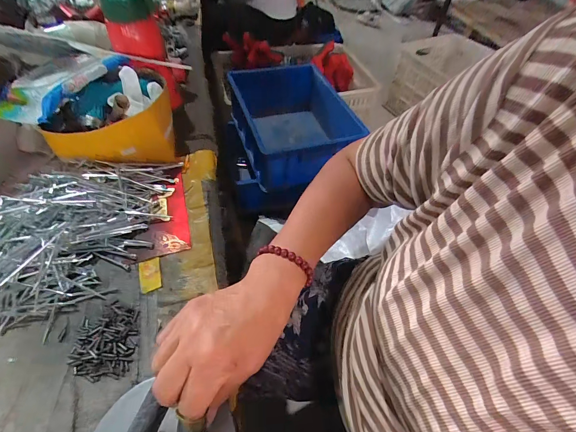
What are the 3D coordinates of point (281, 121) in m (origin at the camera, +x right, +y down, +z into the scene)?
(-0.024, -0.371, 1.155)

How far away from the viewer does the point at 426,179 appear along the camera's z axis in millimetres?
290

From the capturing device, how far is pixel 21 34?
0.51 meters

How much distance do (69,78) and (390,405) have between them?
55.4 cm

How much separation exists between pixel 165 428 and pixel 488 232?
31.3 centimetres

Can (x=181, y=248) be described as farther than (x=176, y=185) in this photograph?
No

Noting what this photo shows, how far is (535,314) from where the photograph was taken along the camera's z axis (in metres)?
0.18

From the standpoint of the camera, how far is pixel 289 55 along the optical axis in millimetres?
1842

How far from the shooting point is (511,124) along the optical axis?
0.683 ft

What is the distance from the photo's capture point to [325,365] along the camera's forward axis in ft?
1.51

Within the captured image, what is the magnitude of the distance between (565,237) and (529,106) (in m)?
0.09

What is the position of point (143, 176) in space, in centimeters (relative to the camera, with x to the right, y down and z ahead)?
(-21.9, -6.0, 44.7)

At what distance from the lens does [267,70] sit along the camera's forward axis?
3.817ft

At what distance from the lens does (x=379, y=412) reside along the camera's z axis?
1.106ft

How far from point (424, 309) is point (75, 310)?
1.219 ft

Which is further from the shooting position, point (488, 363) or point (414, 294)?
point (414, 294)

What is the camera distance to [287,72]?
111.7 centimetres

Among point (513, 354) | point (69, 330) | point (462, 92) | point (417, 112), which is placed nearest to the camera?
point (513, 354)

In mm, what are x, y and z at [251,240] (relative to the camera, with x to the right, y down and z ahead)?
(-116, 76, 933)

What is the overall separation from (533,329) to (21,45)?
2.576ft

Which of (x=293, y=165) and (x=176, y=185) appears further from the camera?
(x=293, y=165)

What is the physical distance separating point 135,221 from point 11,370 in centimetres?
19.6

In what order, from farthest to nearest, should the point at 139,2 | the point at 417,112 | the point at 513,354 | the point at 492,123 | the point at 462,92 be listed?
1. the point at 139,2
2. the point at 417,112
3. the point at 462,92
4. the point at 492,123
5. the point at 513,354
